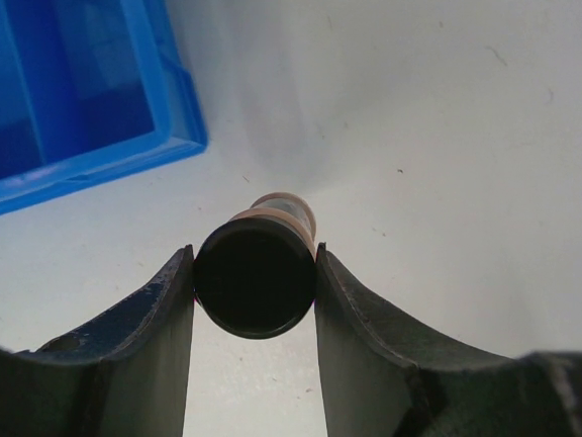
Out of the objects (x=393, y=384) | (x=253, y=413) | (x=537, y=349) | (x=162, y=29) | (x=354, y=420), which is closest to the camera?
(x=393, y=384)

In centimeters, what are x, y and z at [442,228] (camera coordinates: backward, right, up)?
(-29.0, 9.7, -0.6)

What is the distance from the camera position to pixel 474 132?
0.928ft

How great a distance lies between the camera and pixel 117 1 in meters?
0.293

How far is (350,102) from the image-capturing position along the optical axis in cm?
28.8

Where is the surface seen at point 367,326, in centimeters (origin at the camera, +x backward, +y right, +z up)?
(-8.6, 1.5, -2.1)

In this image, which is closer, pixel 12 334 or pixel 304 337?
pixel 304 337

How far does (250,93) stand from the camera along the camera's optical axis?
0.294 meters

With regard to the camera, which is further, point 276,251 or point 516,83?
point 516,83

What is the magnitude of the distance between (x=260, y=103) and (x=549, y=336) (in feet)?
0.790

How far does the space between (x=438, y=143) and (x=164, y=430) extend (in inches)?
9.74

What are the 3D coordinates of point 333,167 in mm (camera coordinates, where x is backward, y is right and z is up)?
(-293, 28, 34)

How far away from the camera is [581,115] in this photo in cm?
27.6

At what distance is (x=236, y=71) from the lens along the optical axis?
294 millimetres

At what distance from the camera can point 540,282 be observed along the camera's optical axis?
28.7 centimetres

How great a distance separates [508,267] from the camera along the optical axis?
288mm

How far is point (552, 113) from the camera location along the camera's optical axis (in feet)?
0.911

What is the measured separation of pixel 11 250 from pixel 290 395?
23.7 centimetres

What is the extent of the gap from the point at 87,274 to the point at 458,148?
275mm

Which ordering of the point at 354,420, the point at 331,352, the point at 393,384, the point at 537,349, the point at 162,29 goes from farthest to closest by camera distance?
1. the point at 537,349
2. the point at 162,29
3. the point at 331,352
4. the point at 354,420
5. the point at 393,384

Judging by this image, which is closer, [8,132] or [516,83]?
[516,83]

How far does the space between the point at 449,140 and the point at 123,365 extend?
26.5 cm

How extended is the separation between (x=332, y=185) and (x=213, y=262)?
16.7 centimetres
